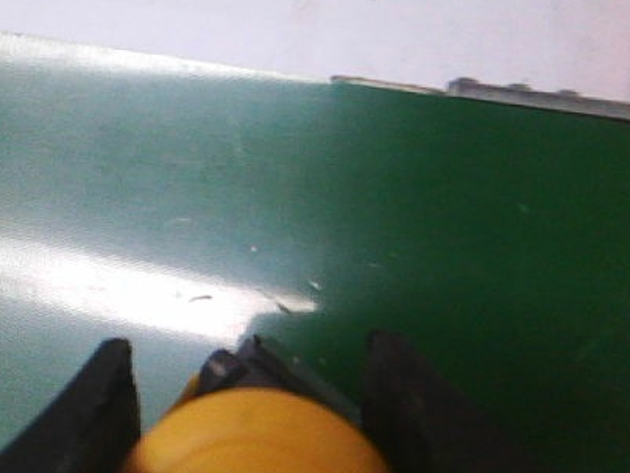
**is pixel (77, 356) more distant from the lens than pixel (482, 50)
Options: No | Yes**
No

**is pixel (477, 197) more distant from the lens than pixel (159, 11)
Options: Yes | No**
No

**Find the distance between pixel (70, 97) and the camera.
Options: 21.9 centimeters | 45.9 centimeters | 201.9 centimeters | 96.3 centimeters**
21.9 centimeters

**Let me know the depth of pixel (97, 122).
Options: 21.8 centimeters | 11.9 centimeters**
21.8 centimeters

